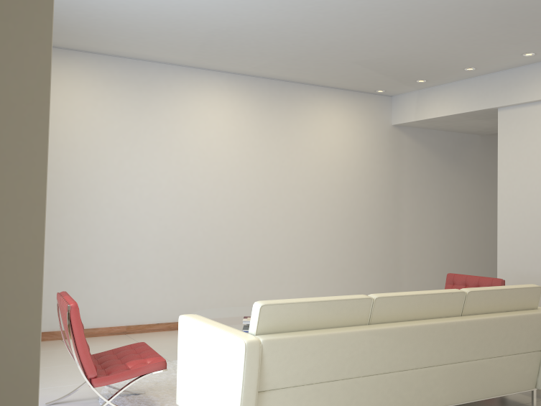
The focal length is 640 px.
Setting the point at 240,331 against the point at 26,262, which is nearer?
the point at 26,262

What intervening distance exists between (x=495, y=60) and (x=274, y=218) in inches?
132

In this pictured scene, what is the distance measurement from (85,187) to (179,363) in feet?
11.7

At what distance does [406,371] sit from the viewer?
3.97 m

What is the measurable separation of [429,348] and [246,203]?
445 centimetres

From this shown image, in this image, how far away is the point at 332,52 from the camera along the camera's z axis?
6.91 m

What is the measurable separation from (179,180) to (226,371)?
4.44 metres

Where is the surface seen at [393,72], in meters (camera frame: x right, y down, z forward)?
(1.53, -1.62, 7.82)

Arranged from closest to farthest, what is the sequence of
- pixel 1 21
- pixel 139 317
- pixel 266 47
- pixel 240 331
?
1. pixel 1 21
2. pixel 240 331
3. pixel 266 47
4. pixel 139 317

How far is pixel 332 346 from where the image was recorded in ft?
12.0

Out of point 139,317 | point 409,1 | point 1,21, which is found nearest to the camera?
point 1,21

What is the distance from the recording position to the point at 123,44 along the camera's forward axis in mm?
6891

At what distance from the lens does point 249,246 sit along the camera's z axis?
8196mm

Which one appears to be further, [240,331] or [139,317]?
[139,317]

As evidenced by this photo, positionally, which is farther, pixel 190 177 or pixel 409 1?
pixel 190 177

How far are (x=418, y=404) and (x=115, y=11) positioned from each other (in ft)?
13.6

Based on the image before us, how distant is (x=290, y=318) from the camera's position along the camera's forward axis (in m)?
3.59

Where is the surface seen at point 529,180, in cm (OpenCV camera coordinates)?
(302, -27, 725)

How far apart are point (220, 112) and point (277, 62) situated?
102cm

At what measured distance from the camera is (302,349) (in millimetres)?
3547

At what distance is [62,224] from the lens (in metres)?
7.09

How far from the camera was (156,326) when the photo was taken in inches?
299

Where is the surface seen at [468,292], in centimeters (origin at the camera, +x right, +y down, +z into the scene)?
(132, 60, 422)
